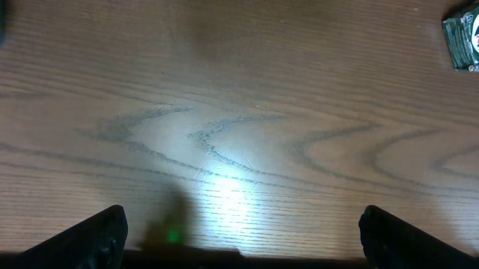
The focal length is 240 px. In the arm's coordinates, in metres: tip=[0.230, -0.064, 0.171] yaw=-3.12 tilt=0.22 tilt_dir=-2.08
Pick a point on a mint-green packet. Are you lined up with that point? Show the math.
Mint-green packet: at (461, 25)
Spot straight below the gripper: (221, 122)
Gap right in the picture ≈ 0.245 m
Gap up in the picture ≈ 0.104 m
Picture right, in the arm's axes = (cos(yaw), sin(yaw)) = (cos(-3.12), sin(-3.12)) = (-1.000, -0.022)
Picture up, in the arm's axes = (-sin(yaw), cos(yaw)) = (0.022, -1.000)
Move = gap right × picture right + gap up × picture up = 0.245 × (-1.000, -0.022) + 0.104 × (0.022, -1.000) = (-0.243, -0.109) m
Target = tip + move = (0.230, -0.064) + (-0.243, -0.109) = (-0.013, -0.173) m
Length of the move = √((-0.243)² + (-0.109)²) = 0.266 m
Lined up (within 0.02 m)? 0.266 ≥ 0.02, so no
